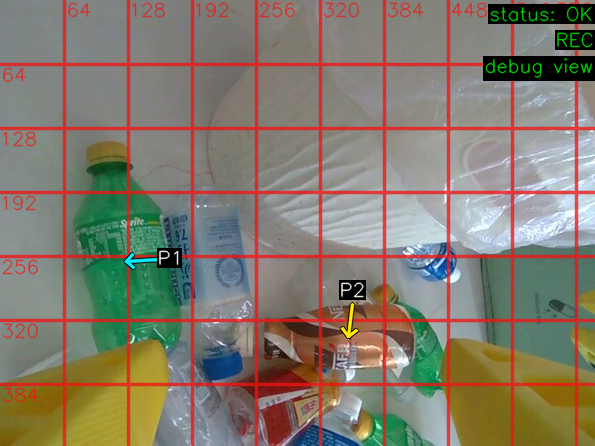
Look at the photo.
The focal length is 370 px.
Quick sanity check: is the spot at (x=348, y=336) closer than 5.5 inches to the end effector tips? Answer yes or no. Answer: No.
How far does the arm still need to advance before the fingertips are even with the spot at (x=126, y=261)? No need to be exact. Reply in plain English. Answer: Estimated 6 inches.
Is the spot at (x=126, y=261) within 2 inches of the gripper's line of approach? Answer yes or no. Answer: No.
